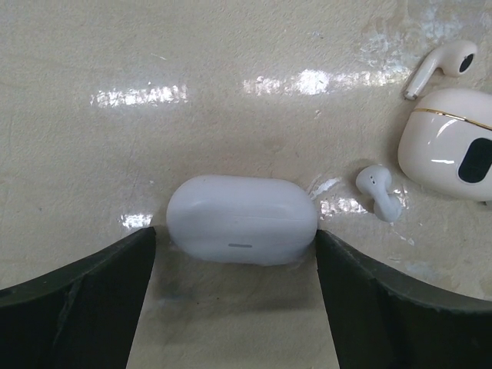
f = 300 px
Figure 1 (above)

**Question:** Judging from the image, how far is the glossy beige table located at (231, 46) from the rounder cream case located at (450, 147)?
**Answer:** Approx. 10.4 centimetres.

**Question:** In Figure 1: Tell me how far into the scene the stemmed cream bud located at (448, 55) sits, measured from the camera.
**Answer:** Approx. 12.7 centimetres.

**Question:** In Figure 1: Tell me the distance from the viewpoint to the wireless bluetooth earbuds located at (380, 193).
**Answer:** Approx. 12.8 centimetres.

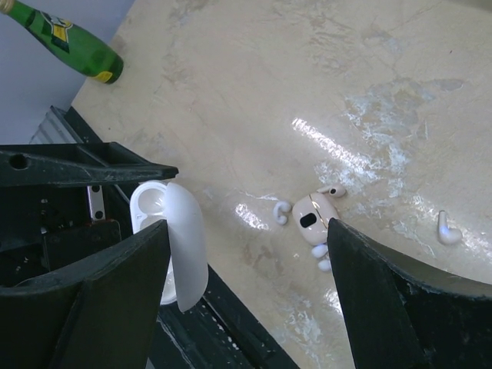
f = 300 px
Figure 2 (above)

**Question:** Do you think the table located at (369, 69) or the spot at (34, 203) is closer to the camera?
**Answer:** The spot at (34, 203).

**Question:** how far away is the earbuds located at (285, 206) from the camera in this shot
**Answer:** Approx. 34.7 centimetres.

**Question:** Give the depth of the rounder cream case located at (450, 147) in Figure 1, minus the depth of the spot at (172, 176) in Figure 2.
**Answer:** -4.7 centimetres.

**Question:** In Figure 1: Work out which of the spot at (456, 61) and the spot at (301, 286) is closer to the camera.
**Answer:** The spot at (456, 61).

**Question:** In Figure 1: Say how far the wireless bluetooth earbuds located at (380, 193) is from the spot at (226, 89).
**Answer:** Approx. 8.4 centimetres.

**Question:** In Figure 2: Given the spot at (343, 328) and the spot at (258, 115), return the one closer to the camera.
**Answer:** The spot at (343, 328).

